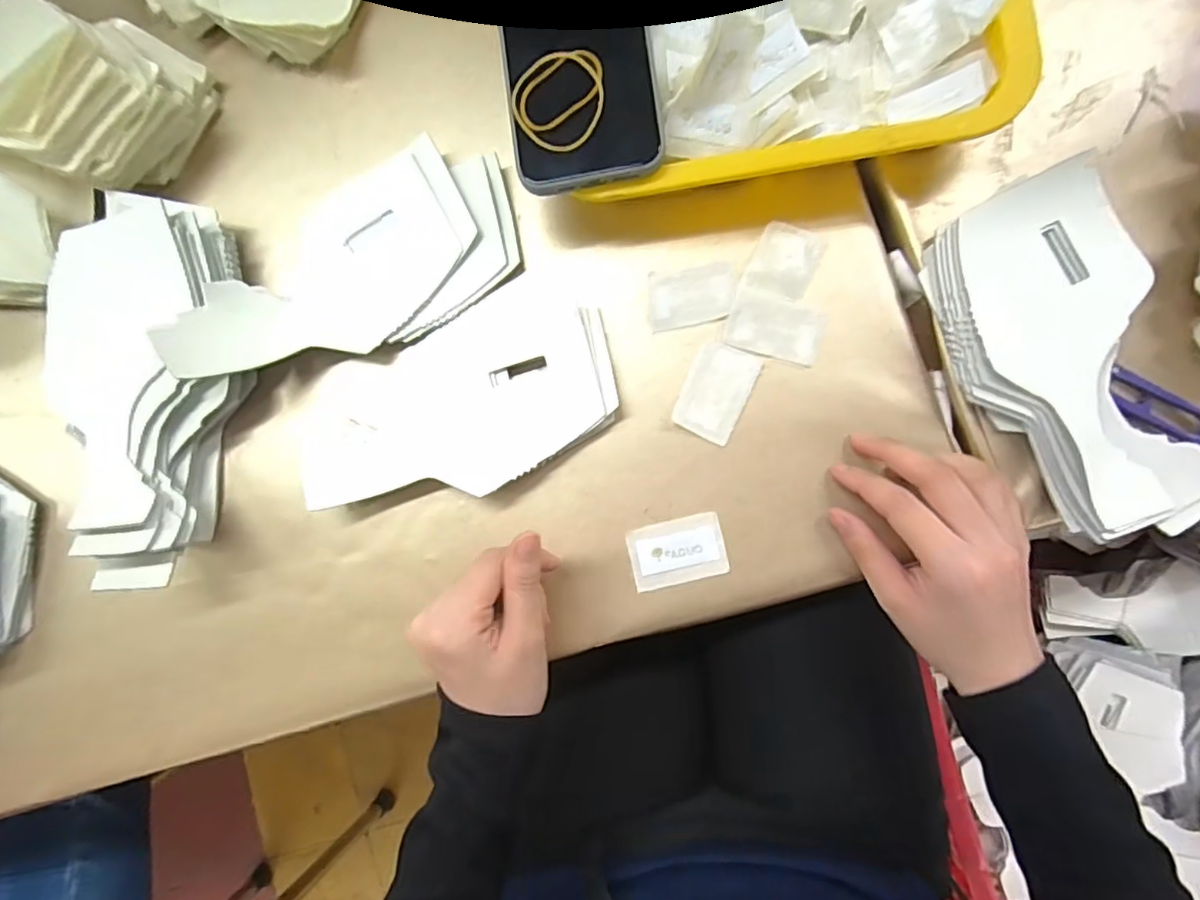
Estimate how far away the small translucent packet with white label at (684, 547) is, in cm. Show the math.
Opposite edges: (630, 563), (724, 541)
Real size: about 5.6 cm
Size in the image = sqrt((724 - 630)^2 + (563 - 541)^2) = 97 px
Focal length: about 590 px
Depth = focal length * real size / size in the image = 590 * 5.6 / 97 = 34.1 cm
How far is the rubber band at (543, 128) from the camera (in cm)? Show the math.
Opposite edges: (559, 51), (558, 154)
Real size: about 5.4 cm
Size in the image = sqrt((559 - 558)^2 + (154 - 51)^2) = 103 px
Depth = focal length * real size / size in the image = 590 * 5.4 / 103 = 30.9 cm
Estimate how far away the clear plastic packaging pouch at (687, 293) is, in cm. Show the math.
Opposite edges: (648, 305), (735, 288)
Real size: about 5.3 cm
Size in the image = sqrt((735 - 648)^2 + (305 - 288)^2) = 89 px
Depth = focal length * real size / size in the image = 590 * 5.3 / 89 = 35.1 cm
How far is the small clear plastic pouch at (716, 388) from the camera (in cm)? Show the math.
Opposite edges: (735, 348), (696, 436)
Real size: about 5.6 cm
Size in the image = sqrt((735 - 696)^2 + (436 - 348)^2) = 96 px
Depth = focal length * real size / size in the image = 590 * 5.6 / 96 = 34.4 cm
